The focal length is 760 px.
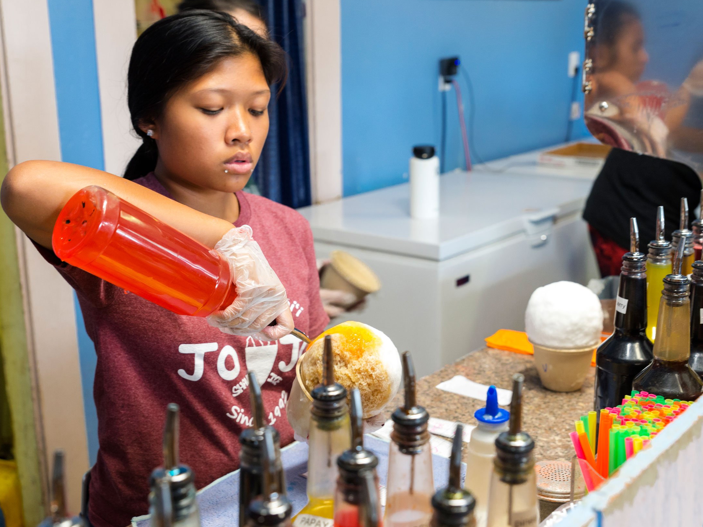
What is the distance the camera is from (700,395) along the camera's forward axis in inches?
36.6

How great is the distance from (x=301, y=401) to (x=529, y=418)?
0.51 meters

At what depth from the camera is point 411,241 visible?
2.45m

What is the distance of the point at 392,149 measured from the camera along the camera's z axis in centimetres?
336

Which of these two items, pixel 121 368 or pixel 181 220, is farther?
pixel 121 368

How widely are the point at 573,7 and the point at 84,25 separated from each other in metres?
3.22

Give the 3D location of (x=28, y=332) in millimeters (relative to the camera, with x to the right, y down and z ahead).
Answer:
(-894, 192, 2124)

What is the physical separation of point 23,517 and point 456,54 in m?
2.63

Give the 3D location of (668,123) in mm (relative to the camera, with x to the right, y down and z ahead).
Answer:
(654, -290, 1554)

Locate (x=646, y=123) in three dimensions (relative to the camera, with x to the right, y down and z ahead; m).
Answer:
(0.62, -0.29, 1.59)

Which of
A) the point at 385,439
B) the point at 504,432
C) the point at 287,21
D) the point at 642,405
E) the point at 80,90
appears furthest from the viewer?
the point at 287,21

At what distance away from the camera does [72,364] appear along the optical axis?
2218 millimetres

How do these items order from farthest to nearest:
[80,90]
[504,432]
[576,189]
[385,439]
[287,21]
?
[576,189] > [287,21] > [80,90] > [385,439] > [504,432]

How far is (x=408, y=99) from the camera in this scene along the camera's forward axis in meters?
3.36

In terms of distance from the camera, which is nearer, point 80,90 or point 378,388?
point 378,388

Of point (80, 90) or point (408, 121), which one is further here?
point (408, 121)

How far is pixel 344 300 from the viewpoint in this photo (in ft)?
5.25

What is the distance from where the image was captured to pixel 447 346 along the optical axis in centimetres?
252

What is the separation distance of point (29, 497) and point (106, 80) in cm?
124

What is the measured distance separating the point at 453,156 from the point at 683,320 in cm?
287

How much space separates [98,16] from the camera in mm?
2108

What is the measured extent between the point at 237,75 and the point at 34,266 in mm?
1134

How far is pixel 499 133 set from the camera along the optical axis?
4014 millimetres
